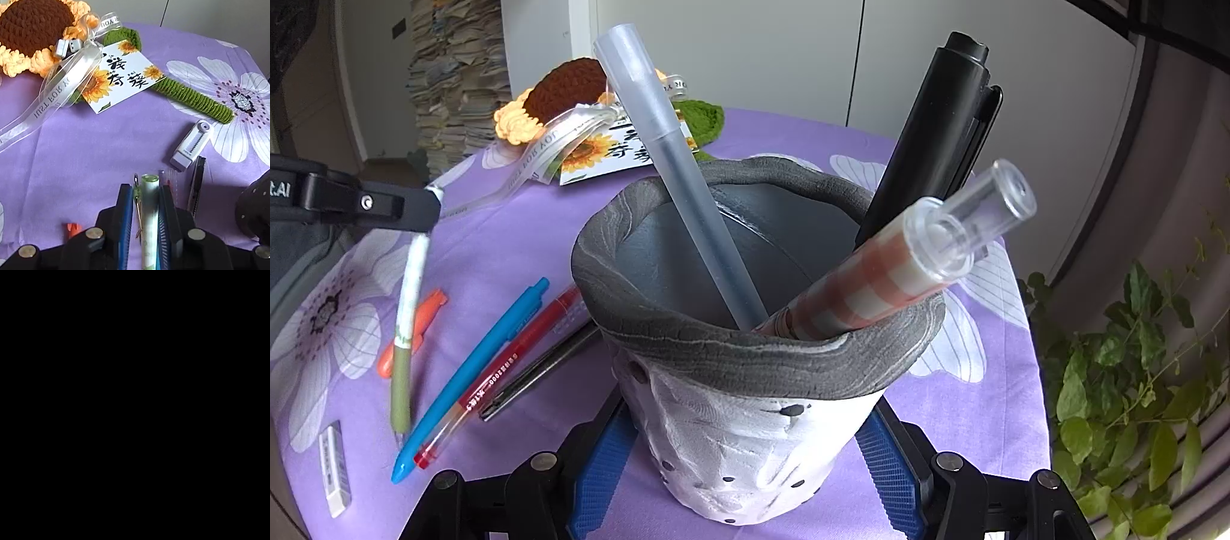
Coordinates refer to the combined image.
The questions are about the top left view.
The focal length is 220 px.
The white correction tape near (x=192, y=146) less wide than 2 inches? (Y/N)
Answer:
Y.
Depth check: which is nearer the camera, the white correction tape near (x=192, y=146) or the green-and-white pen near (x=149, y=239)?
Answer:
The green-and-white pen.
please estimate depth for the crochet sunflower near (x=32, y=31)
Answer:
9.4 inches.
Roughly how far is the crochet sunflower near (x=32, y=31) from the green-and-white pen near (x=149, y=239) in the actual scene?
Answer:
11.0 inches.
